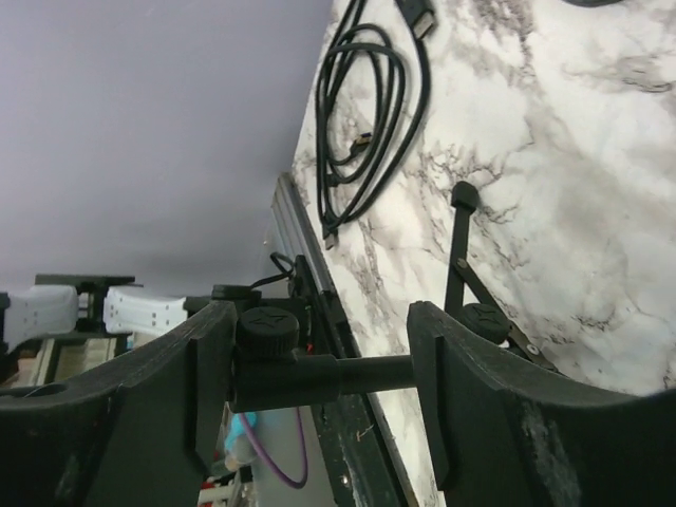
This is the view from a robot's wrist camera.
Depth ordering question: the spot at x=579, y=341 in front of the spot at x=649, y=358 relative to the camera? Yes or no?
no

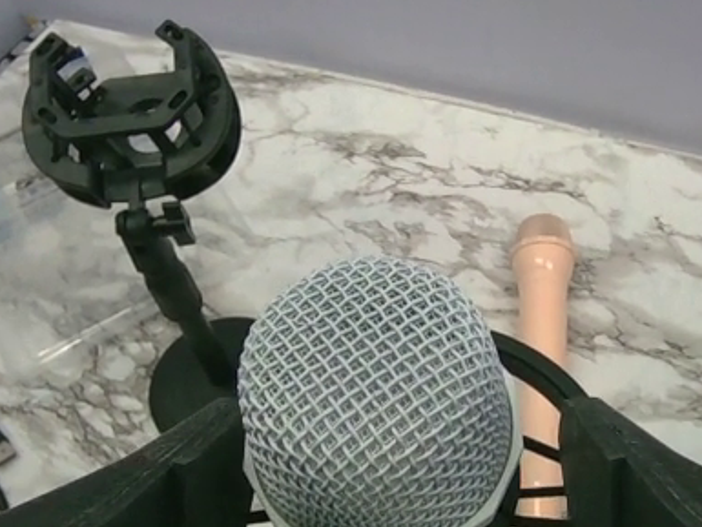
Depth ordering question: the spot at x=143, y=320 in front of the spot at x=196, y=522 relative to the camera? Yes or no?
no

